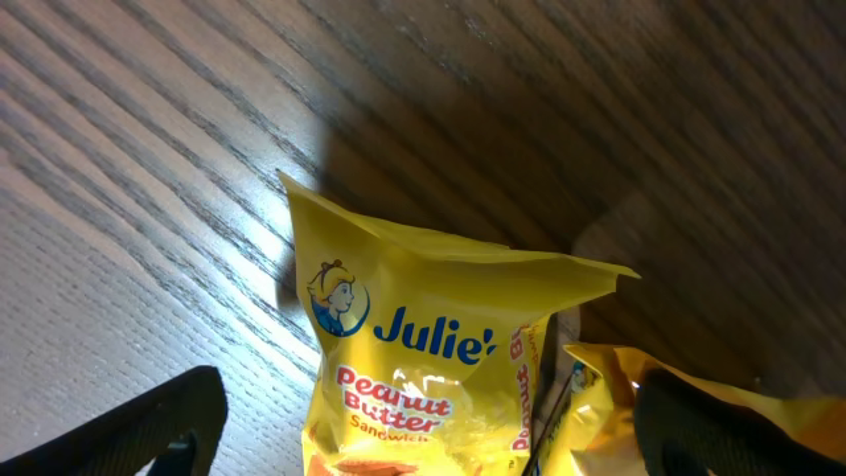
Give the straight-line distance between the yellow snack bag at pixel (430,303) and the tool tip.
=> 2.9cm
